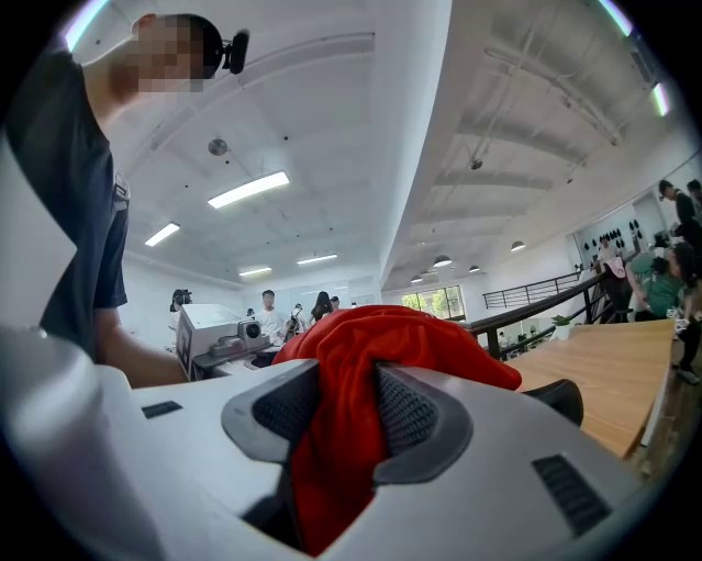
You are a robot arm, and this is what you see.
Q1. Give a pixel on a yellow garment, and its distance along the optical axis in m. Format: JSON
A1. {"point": null, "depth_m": null}

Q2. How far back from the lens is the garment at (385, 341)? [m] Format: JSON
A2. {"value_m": 0.10}

